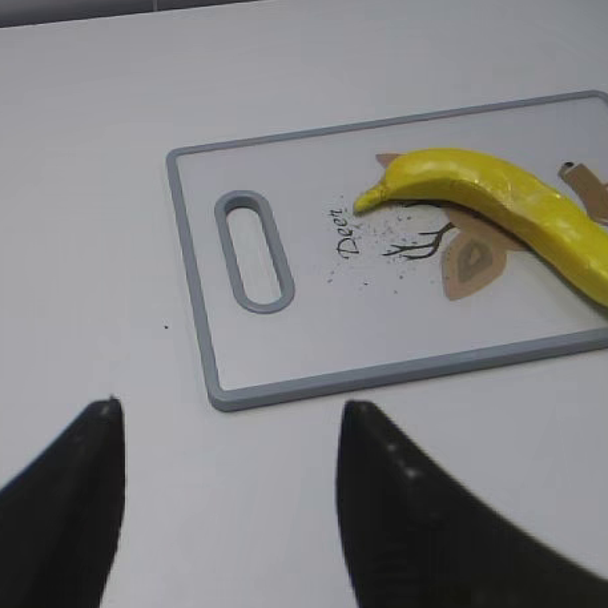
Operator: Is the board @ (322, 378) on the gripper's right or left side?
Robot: right
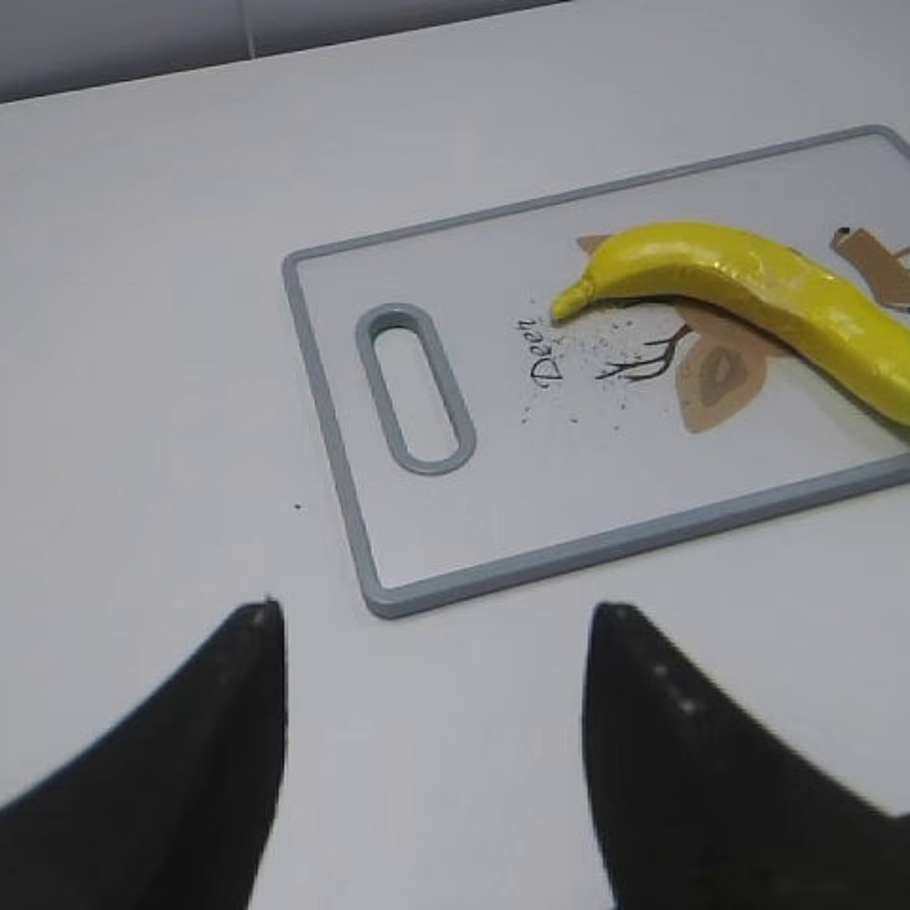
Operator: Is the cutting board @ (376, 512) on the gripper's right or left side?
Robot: left
